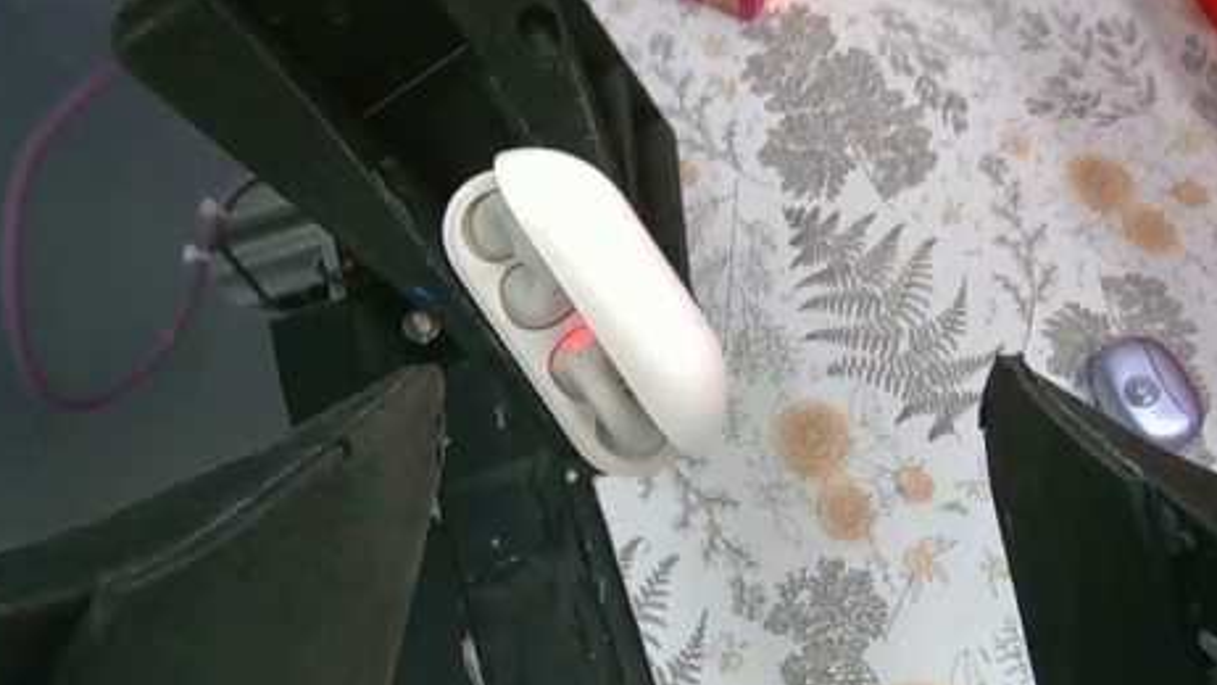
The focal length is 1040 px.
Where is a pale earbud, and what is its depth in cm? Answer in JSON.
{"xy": [583, 370], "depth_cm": 19.2}
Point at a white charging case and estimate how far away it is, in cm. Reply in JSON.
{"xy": [578, 219], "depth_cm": 18.1}
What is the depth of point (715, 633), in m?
0.49
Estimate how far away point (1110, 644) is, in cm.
10.2
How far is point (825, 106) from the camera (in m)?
0.63
